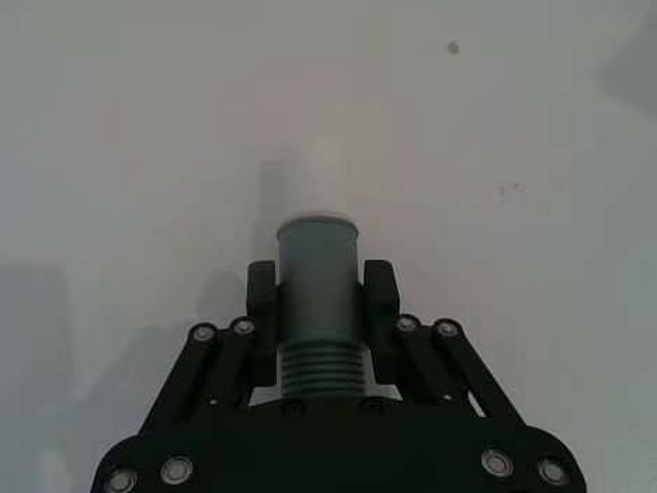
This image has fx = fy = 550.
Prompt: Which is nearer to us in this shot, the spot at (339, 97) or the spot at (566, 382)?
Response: spot at (566, 382)

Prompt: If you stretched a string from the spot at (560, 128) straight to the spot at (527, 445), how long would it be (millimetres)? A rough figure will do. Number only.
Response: 157

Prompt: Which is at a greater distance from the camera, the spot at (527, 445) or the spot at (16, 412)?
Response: spot at (16, 412)

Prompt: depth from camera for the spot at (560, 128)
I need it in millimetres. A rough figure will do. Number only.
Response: 224

